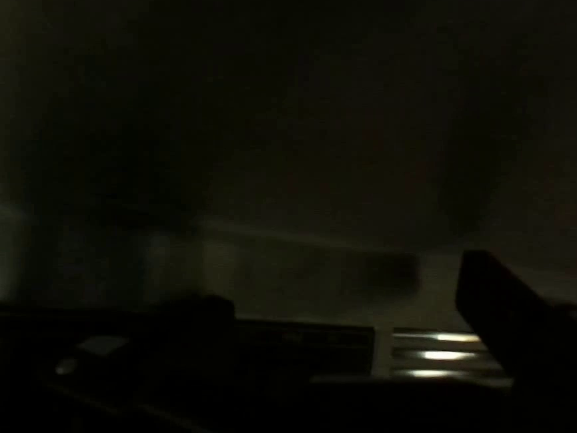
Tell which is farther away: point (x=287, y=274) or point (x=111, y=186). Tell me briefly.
Point (x=287, y=274), it's more distant.
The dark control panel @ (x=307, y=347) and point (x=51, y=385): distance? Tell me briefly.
approx 7.7 cm
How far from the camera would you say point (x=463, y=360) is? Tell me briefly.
I'd say 17.6 cm.
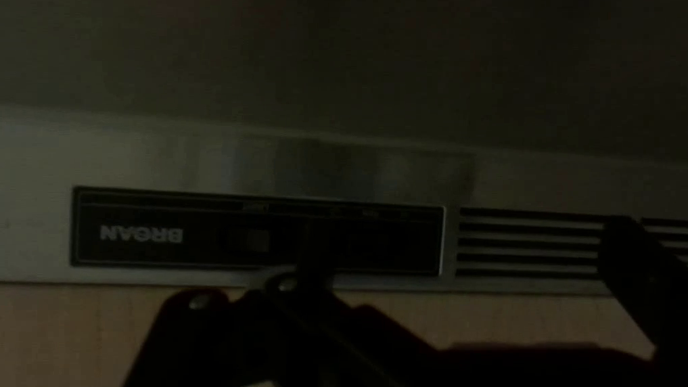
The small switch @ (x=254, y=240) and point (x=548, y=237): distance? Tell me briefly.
approx 12.6 cm
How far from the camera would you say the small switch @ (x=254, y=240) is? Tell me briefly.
I'd say 19.8 cm.
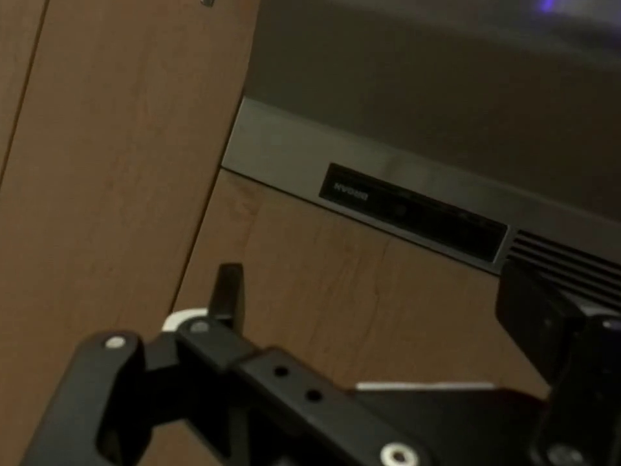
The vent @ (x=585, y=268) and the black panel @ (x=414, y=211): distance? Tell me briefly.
approx 12.1 cm
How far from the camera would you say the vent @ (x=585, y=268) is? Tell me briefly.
I'd say 33.9 cm.
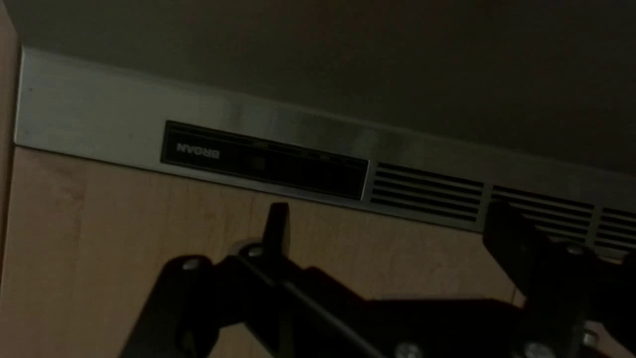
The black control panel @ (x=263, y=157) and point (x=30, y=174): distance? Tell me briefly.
approx 16.0 cm
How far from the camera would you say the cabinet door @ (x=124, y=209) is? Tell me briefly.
I'd say 25.7 cm.
